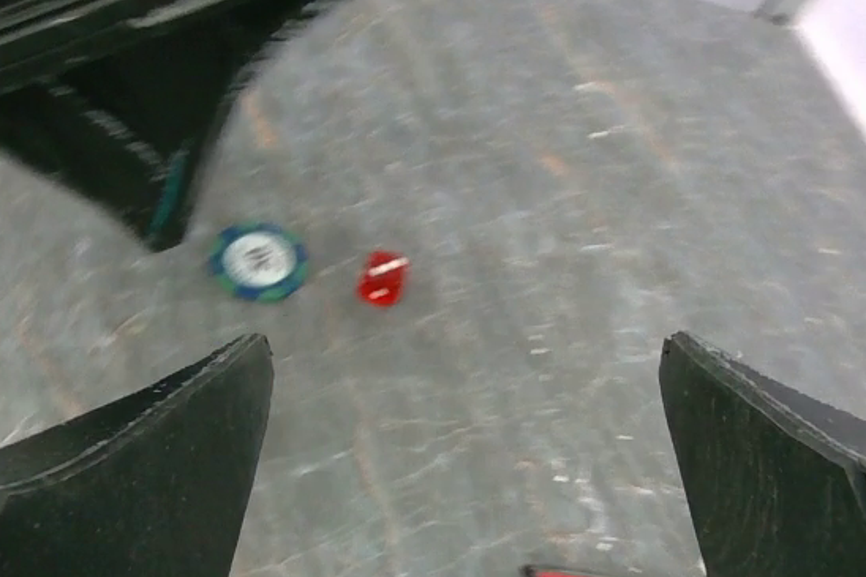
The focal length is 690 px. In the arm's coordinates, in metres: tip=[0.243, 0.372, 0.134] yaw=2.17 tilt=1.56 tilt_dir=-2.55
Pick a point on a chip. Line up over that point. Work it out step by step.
Chip: pixel (259, 258)
Going straight down, the gripper lands at: (318, 520)
Error right in the image ≈ -0.041 m
Error up in the image ≈ 0.103 m
Image right, in the arm's axes = (cos(yaw), sin(yaw)) = (cos(2.17), sin(2.17)) = (-0.564, 0.826)
Image up, in the arm's axes = (-sin(yaw), cos(yaw)) = (-0.826, -0.564)
Move = error right × image right + error up × image up = -0.041 × (-0.564, 0.826) + 0.103 × (-0.826, -0.564) = (-0.062, -0.092) m
Target = tip + move = (0.243, 0.372) + (-0.062, -0.092) = (0.181, 0.280) m
Distance to move = √((-0.062)² + (-0.092)²) = 0.111 m
Lined up already (within 0.02 m)? 0.111 ≥ 0.02, so no
